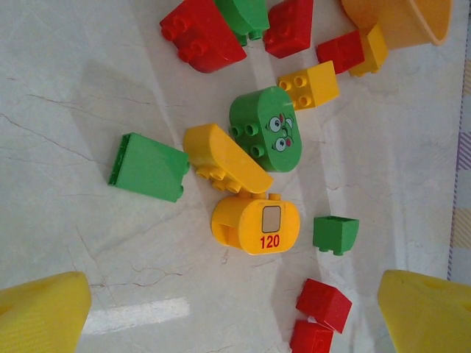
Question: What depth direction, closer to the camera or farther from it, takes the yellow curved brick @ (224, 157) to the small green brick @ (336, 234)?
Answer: Farther

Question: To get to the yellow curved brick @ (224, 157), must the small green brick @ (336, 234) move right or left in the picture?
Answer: Left

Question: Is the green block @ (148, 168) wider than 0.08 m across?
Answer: No

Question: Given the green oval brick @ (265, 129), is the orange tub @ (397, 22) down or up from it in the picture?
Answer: Up

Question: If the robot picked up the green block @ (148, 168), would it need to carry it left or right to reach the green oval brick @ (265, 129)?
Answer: Right

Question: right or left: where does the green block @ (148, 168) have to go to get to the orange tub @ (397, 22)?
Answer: Right

